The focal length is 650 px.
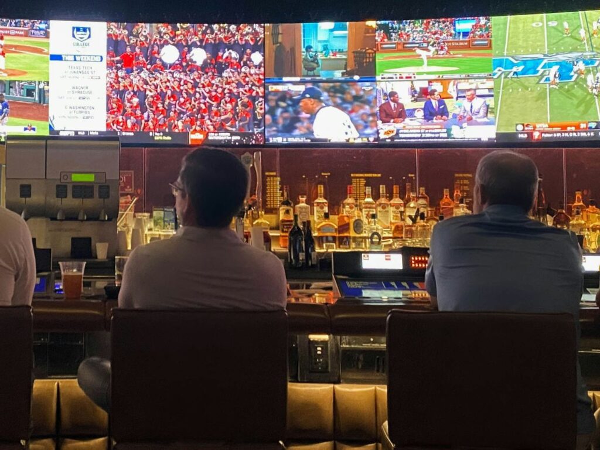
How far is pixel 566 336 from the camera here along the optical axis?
132 cm

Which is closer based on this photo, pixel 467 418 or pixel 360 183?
pixel 467 418

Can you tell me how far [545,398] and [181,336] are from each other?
0.75m

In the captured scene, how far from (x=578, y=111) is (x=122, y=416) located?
11.6 feet

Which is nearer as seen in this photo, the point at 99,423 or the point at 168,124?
the point at 99,423

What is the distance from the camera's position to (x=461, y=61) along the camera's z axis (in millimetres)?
4078

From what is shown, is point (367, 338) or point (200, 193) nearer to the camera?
point (200, 193)

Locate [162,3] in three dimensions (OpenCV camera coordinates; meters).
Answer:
(-0.89, -1.43, 4.22)

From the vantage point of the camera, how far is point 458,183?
14.0ft

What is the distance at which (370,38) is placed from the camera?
13.5 feet

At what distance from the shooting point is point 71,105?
4.11 metres

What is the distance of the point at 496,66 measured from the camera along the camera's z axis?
160 inches

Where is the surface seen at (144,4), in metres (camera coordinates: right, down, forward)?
(-1.00, -1.42, 4.21)

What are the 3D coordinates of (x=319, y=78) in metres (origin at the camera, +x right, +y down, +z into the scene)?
(0.12, -0.92, 4.11)

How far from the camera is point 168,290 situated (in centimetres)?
151

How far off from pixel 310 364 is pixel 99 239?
77.6 inches

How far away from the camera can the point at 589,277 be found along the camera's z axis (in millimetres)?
2891

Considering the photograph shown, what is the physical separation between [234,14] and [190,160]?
9.26 ft

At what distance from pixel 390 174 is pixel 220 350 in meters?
3.09

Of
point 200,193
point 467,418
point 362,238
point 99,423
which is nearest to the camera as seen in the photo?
point 467,418

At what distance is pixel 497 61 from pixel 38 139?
2813 mm

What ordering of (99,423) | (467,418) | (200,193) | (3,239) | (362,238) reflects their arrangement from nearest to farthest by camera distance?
(467,418) → (200,193) → (3,239) → (99,423) → (362,238)

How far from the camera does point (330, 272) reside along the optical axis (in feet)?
10.8
